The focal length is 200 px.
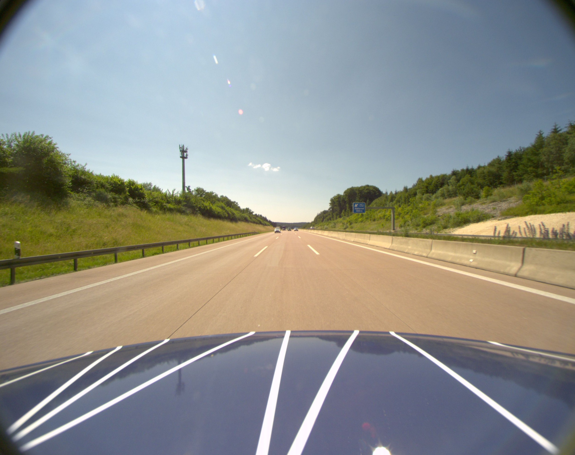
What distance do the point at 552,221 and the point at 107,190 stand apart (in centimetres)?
5364

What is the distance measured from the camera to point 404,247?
36.6 feet

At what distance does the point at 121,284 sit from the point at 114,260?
26.9ft

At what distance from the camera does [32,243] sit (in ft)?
36.4

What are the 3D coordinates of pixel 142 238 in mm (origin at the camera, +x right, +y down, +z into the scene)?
(-13066, 824, 18115)

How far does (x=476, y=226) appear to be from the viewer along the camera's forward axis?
1327 inches

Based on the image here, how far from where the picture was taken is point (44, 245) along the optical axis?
11.1m

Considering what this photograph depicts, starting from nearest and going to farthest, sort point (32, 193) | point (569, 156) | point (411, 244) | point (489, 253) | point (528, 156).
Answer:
point (489, 253) → point (411, 244) → point (32, 193) → point (569, 156) → point (528, 156)

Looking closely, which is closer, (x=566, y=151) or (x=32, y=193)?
(x=32, y=193)

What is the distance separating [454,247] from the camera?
7801 millimetres

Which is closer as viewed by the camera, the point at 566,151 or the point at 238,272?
the point at 238,272

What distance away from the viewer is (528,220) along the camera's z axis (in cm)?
2764

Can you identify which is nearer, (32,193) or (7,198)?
(7,198)

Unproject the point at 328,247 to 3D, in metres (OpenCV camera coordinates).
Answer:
(3.02, 1.37, 15.29)

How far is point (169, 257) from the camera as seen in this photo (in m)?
12.6

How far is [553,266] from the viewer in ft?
15.9

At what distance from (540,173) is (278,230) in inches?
2712

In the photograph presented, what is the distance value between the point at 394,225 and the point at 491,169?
4155 centimetres

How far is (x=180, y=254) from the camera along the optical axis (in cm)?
1408

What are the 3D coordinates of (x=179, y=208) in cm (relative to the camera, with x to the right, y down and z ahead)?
(-1979, -383, 3646)

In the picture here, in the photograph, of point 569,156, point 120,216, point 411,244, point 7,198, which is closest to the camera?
point 411,244

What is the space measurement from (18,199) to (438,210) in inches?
2631

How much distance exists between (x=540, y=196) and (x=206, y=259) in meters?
48.1
